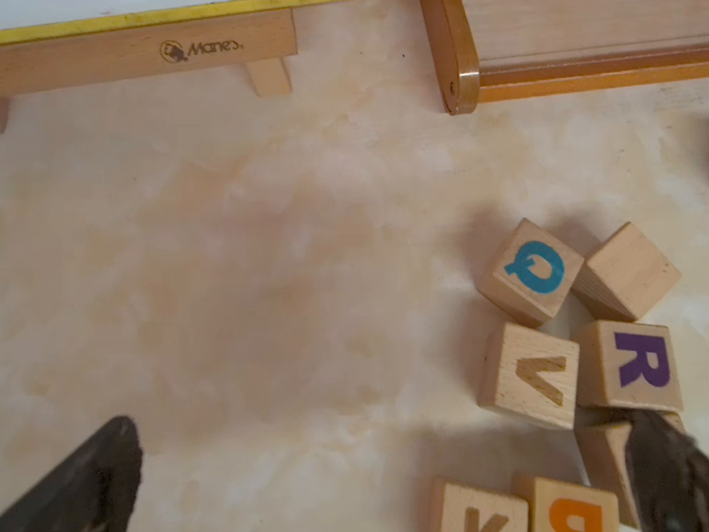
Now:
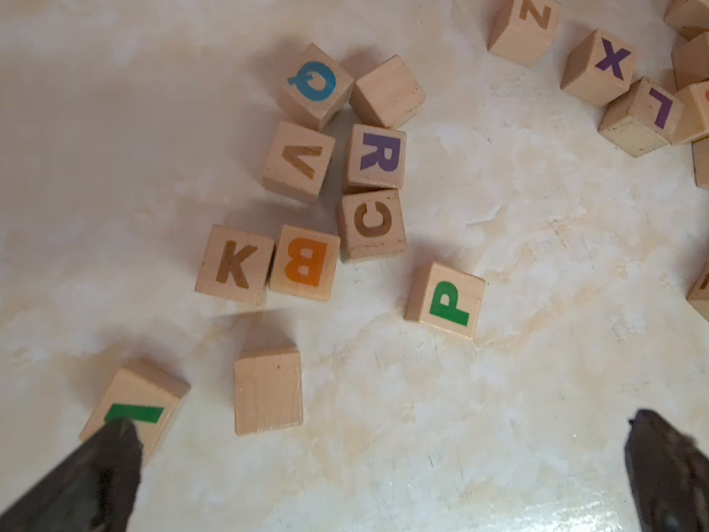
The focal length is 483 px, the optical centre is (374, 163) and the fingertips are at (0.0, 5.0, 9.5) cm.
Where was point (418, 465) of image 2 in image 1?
out of view
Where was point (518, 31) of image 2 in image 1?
out of view
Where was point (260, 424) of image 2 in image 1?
out of view
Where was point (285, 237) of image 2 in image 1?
[542, 498]
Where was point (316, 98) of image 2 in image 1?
[544, 289]
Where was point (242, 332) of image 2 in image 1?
out of view
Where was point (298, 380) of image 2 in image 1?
out of view
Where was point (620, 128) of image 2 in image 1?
out of view
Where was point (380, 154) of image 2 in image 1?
[643, 361]
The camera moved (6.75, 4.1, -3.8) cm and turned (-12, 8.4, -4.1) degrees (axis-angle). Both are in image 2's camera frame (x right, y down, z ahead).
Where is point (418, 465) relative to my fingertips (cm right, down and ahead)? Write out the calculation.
Match in image 1: out of view, so can't triangulate
Estimated depth: about 24.3 cm
Right of the camera: about 2.2 cm
Down from the camera: about 14.2 cm
From the fingertips = (right, down, depth) - fingertips = (2.2, 14.2, 24.3) - (0.0, 5.0, 9.5) = (2.2, 9.2, 14.8) cm
Between the fingers? no
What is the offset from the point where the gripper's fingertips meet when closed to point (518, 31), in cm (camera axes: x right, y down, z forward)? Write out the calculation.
Match in image 1: out of view, so can't triangulate
Estimated depth: about 28.4 cm
Right of the camera: about 8.5 cm
Down from the camera: about -7.3 cm
From the fingertips = (right, down, depth) - fingertips = (8.5, -7.3, 28.4) - (0.0, 5.0, 9.5) = (8.5, -12.3, 18.9) cm
Between the fingers? no
